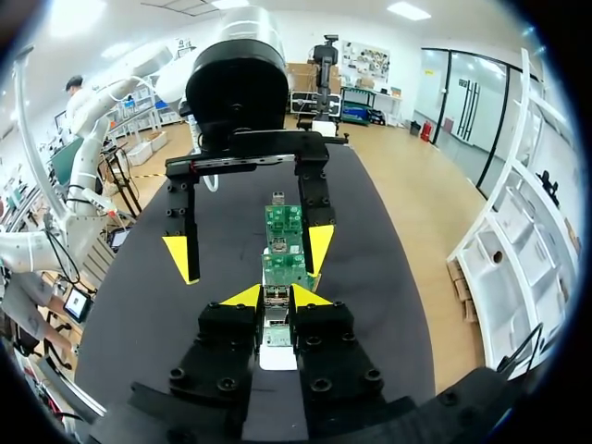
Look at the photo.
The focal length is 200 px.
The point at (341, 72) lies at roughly 298.7 centimeters from the camera.
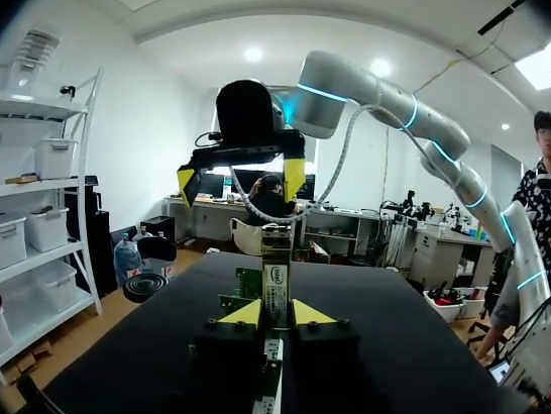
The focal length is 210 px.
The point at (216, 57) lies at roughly 216.3 centimeters from the camera.
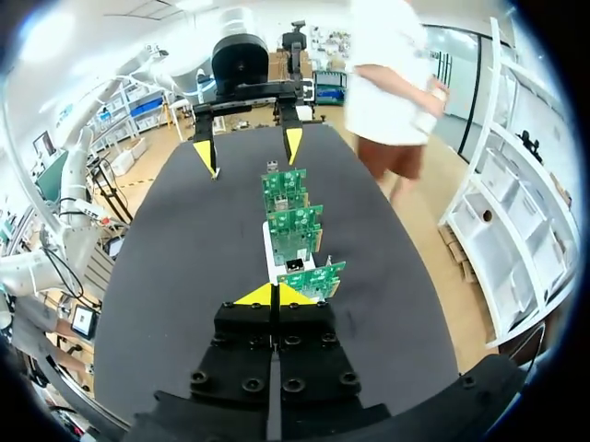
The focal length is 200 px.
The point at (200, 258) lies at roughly 34.8 centimeters from the camera.
